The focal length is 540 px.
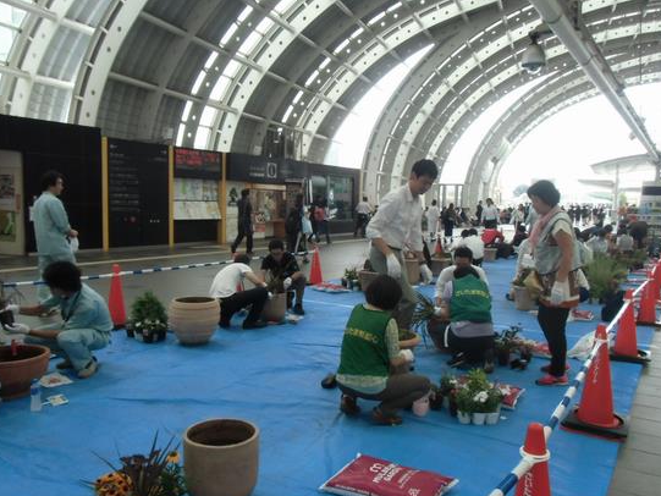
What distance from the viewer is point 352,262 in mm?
14197

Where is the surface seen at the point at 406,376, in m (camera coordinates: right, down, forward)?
(0.56, 0.95, 3.93)

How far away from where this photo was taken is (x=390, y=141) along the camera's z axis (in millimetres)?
29357

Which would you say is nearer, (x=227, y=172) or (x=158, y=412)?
(x=158, y=412)

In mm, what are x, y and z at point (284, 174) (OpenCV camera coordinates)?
(-1827, -2912, 21416)

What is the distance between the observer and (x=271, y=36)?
1935 cm

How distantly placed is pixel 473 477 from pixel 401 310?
2285mm

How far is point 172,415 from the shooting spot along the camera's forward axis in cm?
398

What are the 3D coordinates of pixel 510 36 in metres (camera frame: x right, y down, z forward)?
(8.65, -10.18, 26.00)

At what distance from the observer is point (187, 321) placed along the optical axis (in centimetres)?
568

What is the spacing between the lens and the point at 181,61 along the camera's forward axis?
18.0m

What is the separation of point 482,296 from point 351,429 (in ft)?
6.48

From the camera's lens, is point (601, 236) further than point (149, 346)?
Yes

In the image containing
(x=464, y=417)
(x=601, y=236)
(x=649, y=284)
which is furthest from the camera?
(x=601, y=236)

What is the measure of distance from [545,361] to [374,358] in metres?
2.74

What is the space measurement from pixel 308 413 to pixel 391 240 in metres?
1.99

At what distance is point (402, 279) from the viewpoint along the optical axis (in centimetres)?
514

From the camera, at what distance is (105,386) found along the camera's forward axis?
4535mm

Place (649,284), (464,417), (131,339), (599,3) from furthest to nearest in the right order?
1. (599,3)
2. (649,284)
3. (131,339)
4. (464,417)

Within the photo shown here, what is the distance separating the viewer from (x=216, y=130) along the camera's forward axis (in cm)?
2060

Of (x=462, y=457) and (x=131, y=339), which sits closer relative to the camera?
(x=462, y=457)

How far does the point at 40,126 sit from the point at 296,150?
12.9 meters

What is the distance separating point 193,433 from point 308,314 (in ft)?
15.7
